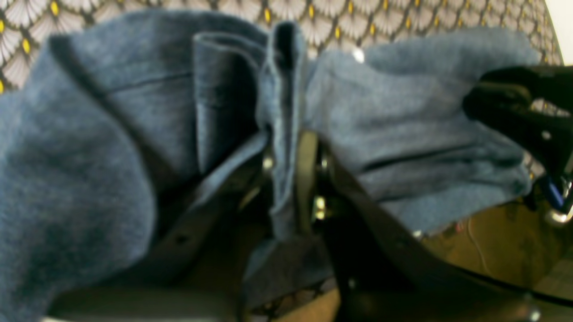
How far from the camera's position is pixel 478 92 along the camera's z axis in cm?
19.2

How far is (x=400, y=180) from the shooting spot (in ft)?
0.593

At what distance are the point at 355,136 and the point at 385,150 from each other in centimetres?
2.5

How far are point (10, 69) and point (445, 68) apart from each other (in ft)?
0.937

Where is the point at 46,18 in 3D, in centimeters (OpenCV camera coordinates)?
(-13.9, -8.3, 13.5)

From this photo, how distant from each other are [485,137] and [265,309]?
21.6cm

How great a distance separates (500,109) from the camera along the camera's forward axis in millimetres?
177

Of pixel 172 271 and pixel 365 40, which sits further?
pixel 365 40

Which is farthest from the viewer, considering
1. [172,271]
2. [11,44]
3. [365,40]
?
[365,40]

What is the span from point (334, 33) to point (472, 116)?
12.8 cm

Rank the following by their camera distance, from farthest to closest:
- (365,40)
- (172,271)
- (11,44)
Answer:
(365,40) > (11,44) > (172,271)

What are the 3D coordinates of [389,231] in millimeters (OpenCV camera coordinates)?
(26, 18, 65)

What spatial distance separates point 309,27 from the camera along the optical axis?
189 mm

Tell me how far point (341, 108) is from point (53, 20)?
0.179 meters

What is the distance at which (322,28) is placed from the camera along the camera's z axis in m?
0.192

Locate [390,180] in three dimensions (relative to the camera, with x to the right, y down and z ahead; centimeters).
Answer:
(7.3, 1.2, 17.8)

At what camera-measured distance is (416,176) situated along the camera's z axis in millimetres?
185

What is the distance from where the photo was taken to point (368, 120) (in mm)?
172

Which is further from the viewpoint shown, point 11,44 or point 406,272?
point 11,44

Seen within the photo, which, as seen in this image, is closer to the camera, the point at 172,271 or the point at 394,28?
the point at 172,271

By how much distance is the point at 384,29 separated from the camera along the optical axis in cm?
21.0

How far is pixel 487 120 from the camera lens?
18.8 centimetres

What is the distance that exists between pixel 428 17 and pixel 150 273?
11.16 inches
